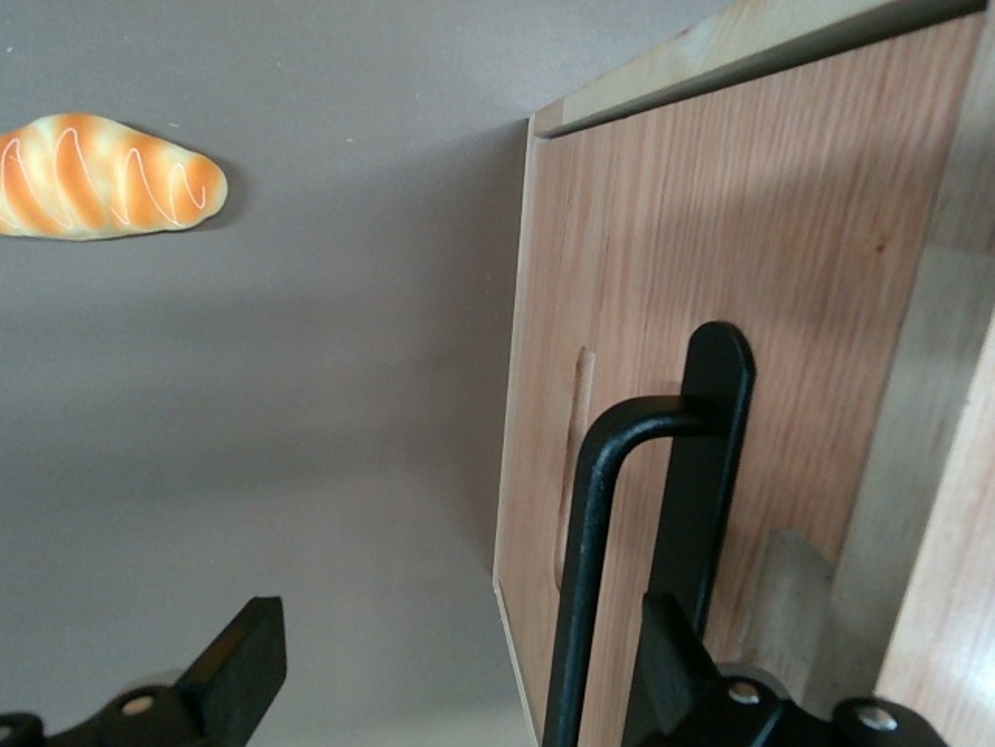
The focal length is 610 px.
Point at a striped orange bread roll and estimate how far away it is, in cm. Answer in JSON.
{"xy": [84, 178], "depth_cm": 30.9}
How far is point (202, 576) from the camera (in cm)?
42.7
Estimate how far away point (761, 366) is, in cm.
14.1
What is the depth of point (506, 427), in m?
0.431
